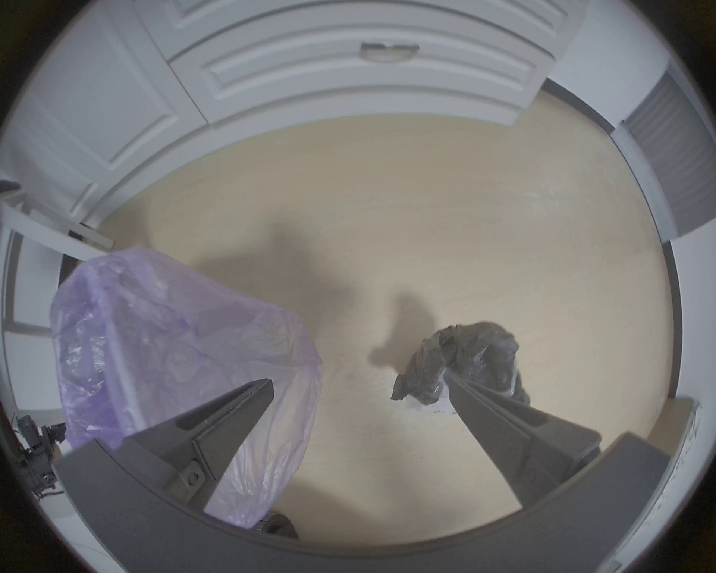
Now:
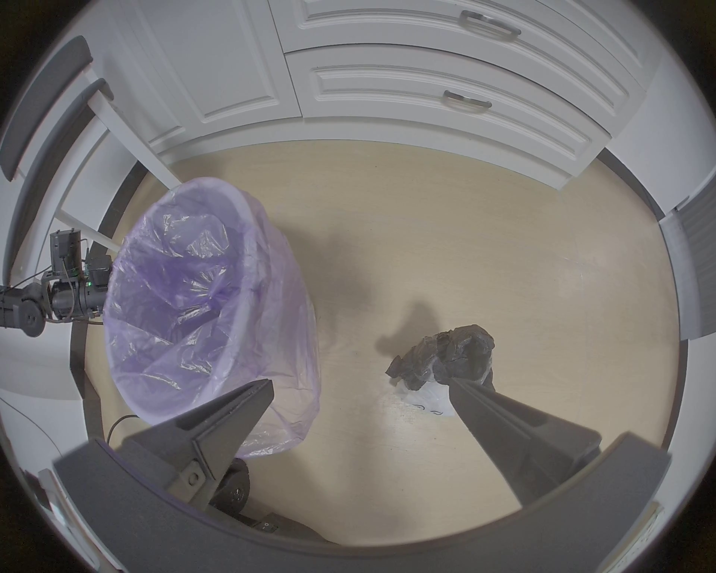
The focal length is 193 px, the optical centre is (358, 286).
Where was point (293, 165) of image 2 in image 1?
[214, 180]
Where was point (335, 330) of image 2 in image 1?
[318, 358]
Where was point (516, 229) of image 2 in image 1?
[483, 179]
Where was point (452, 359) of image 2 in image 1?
[469, 372]
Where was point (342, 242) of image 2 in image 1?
[291, 252]
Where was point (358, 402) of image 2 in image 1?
[371, 425]
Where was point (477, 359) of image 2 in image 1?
[500, 367]
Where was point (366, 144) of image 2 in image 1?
[290, 131]
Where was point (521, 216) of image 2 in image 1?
[483, 162]
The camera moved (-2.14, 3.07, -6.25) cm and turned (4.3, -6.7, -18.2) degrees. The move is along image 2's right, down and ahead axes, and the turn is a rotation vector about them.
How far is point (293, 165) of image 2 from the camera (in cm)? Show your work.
Match in image 1: (214, 180)
Lens distortion: too large to triangulate
Depth by eye: about 45.8 cm
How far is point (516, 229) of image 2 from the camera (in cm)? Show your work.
Match in image 1: (483, 179)
Lens distortion: too large to triangulate
Depth by eye: about 36.7 cm
